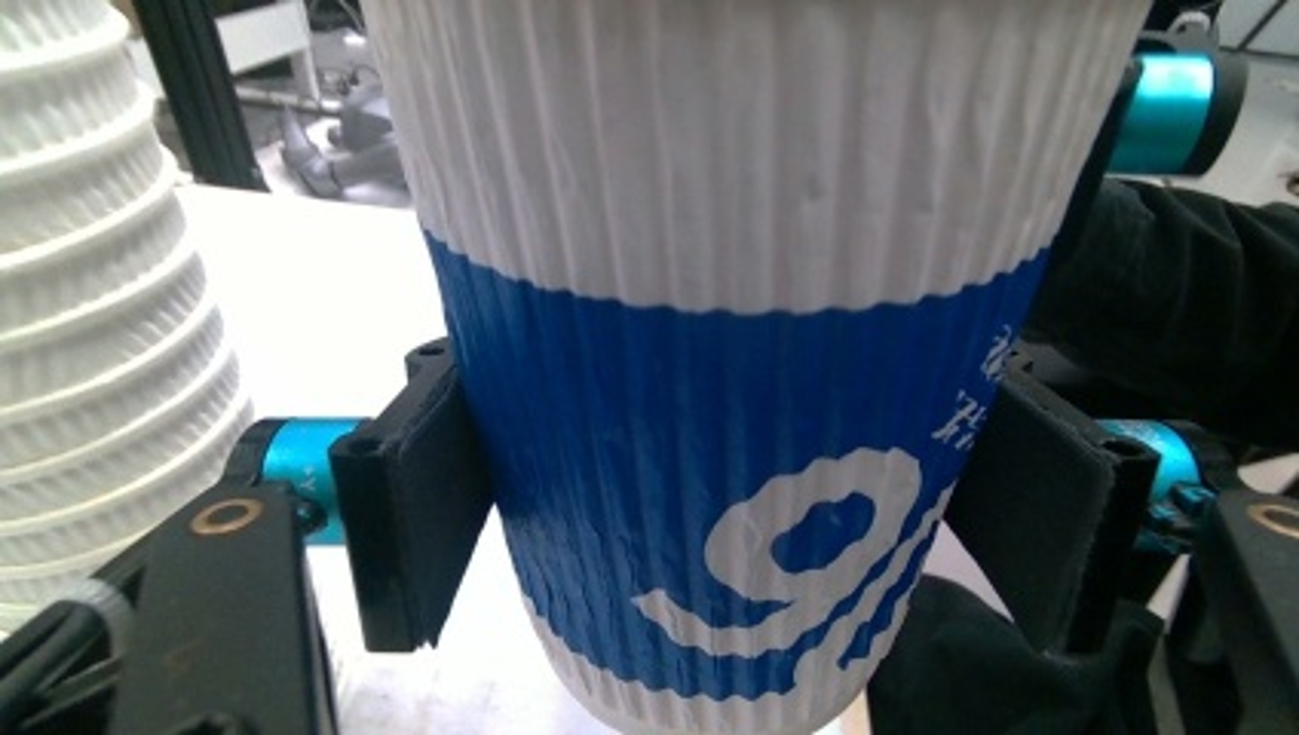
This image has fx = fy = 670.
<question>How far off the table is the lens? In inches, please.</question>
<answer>10.7 in</answer>
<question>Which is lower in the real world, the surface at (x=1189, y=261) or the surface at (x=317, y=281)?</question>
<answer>the surface at (x=317, y=281)</answer>
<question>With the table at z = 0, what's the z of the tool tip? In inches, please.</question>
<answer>7.8 in</answer>
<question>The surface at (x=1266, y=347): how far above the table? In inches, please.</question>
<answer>5.0 in</answer>
